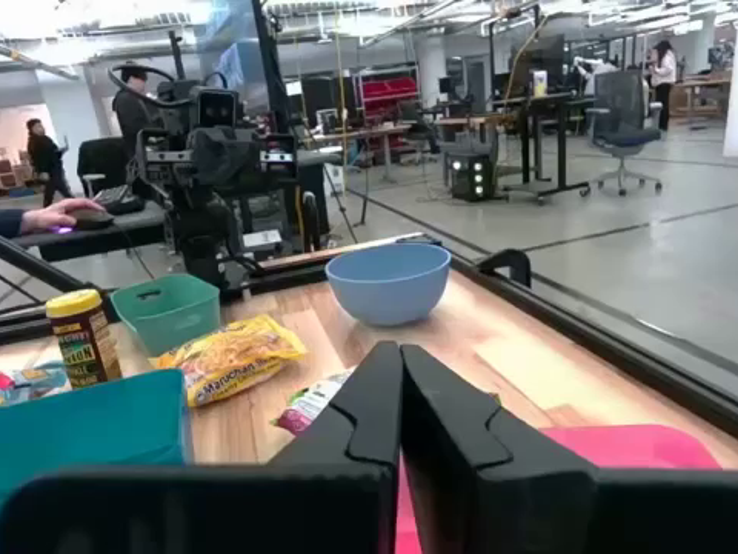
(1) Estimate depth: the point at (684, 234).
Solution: roughly 353.1 cm
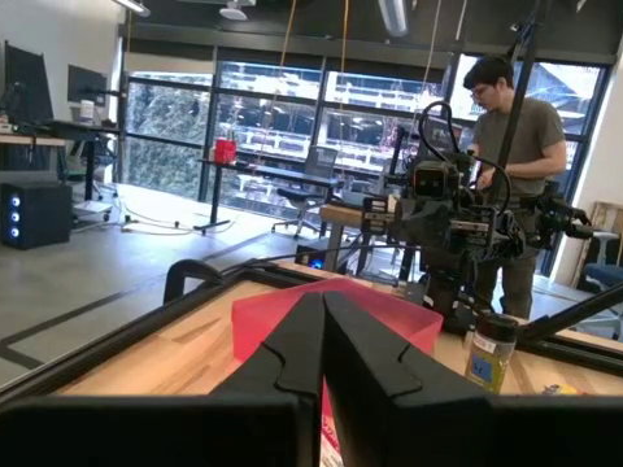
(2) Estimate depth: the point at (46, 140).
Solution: roughly 320.4 cm
